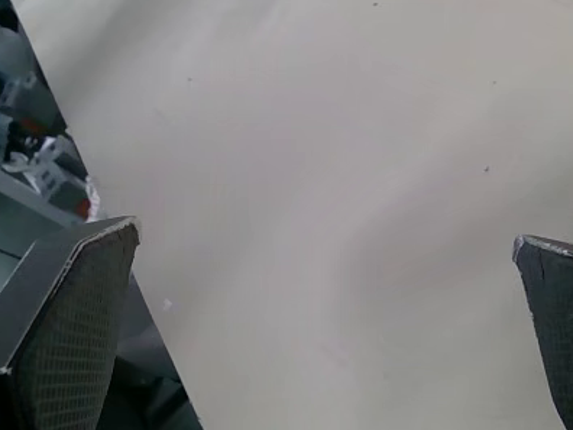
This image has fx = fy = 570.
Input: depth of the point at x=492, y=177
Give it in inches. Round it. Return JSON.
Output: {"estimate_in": 8}
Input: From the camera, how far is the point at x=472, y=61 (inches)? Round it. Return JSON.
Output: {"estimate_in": 9}
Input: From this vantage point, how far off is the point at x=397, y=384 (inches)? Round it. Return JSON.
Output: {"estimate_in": 7}
